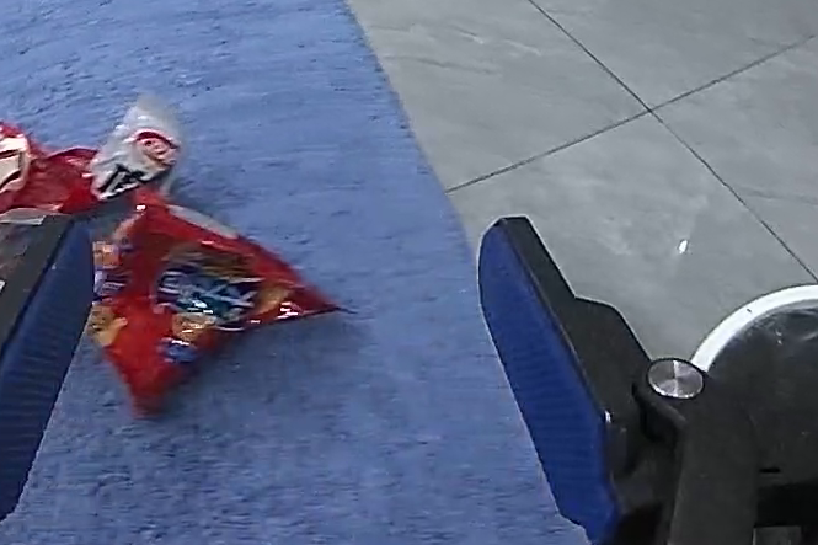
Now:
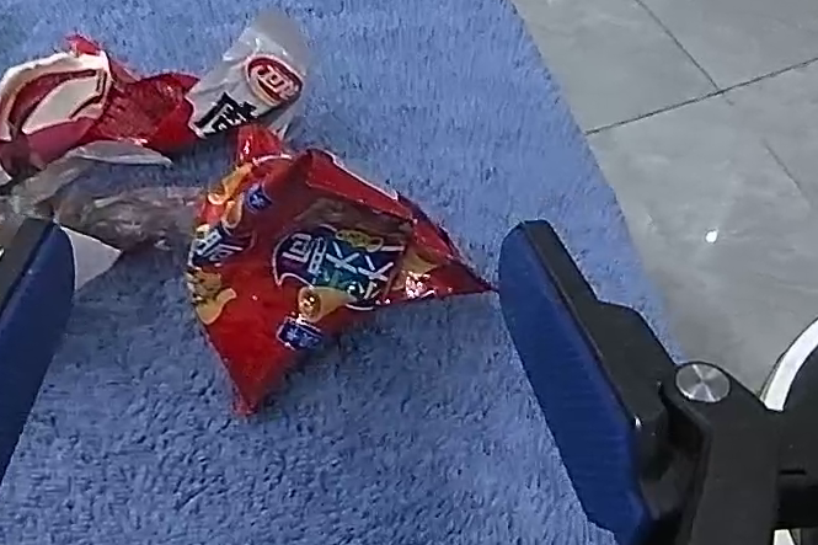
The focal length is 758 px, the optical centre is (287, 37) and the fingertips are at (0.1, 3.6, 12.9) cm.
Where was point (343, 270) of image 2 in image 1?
[211, 299]
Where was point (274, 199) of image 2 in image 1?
[141, 245]
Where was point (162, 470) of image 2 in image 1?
[80, 466]
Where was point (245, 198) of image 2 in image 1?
[120, 245]
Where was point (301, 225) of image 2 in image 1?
[170, 264]
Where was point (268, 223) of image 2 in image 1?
[142, 264]
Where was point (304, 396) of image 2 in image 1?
[189, 402]
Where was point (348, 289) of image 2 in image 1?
[216, 314]
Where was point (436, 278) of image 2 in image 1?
[293, 302]
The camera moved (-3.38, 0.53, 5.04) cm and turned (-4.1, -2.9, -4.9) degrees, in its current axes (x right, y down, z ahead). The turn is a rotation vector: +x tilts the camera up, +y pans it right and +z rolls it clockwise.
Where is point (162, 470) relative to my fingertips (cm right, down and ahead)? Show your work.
Same point in image 1: (80, 466)
Lens distortion: too large to triangulate
Estimated depth ≈ 16.8 cm
Right of the camera ≈ -3.2 cm
Down from the camera ≈ 11.0 cm
From the fingertips = (right, down, depth) - fingertips = (-3.2, 11.0, 16.8) - (0.1, 3.6, 12.9) = (-3.3, 7.4, 3.9) cm
Would closing now pinch that exact spot? no
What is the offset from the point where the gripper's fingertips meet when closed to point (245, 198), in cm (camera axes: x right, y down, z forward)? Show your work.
Same point in image 1: (120, 245)
Lens distortion: too large to triangulate
Estimated depth ≈ 17.1 cm
Right of the camera = (x - centre x) · depth / focal length = (245 - 287) · 17.1 / 758 = -0.9 cm
Down from the camera = (y - centre y) · depth / focal length = (198 - 37) · 17.1 / 758 = 3.6 cm
From the fingertips = (right, down, depth) - fingertips = (-0.9, 3.6, 17.1) - (0.1, 3.6, 12.9) = (-1.0, 0.0, 4.2) cm
Would closing now pinch that exact spot? no
